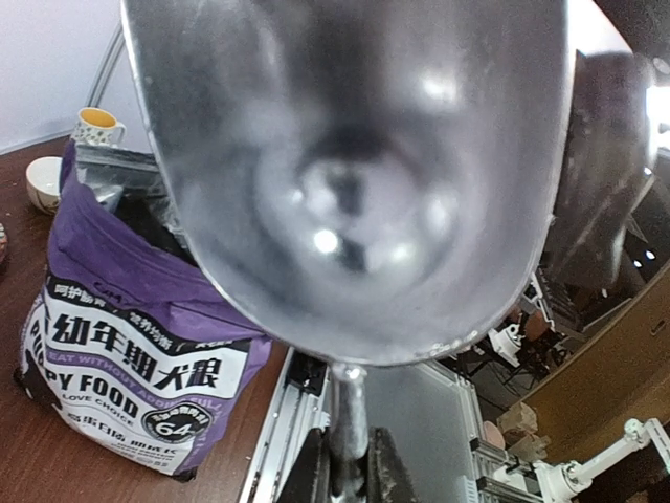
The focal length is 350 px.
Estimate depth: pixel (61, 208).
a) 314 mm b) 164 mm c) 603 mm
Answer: b) 164 mm
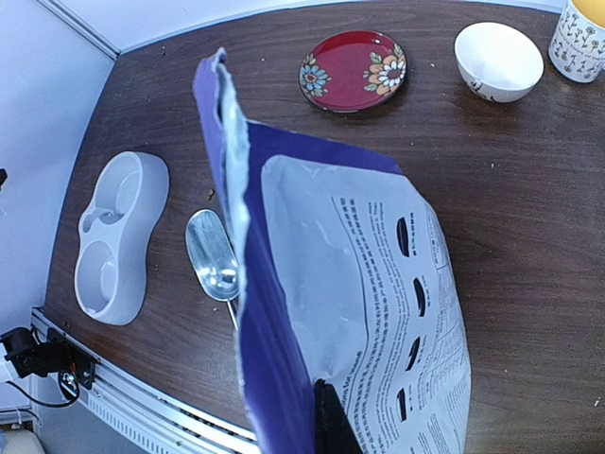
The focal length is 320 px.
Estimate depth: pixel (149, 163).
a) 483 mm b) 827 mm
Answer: a) 483 mm
